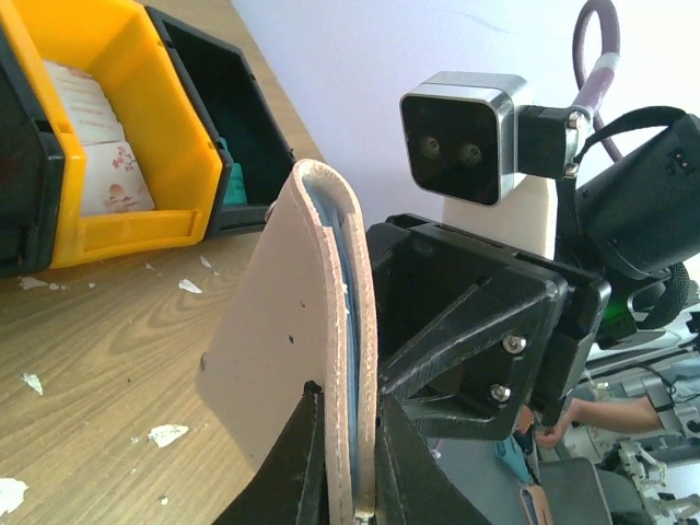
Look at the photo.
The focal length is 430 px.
What's the distance from my viewpoint to pixel (x=629, y=269) (centimetres)? Format: JSON
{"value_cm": 20.3}
How far is pixel (x=629, y=269) away from pixel (x=578, y=448) (centimetres)? Format: JSON
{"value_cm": 137.4}
Estimate the distance that separates pixel (x=543, y=474) and pixel (x=592, y=482). Answer in centimetres. Format: JSON
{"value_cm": 12.1}
How far are pixel (x=156, y=226) and pixel (x=324, y=90) from each other (centimetres)? Format: JSON
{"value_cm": 50.8}
So how far away from us is pixel (x=592, y=482) in this picture (centimetres)? Format: JSON
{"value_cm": 92.9}
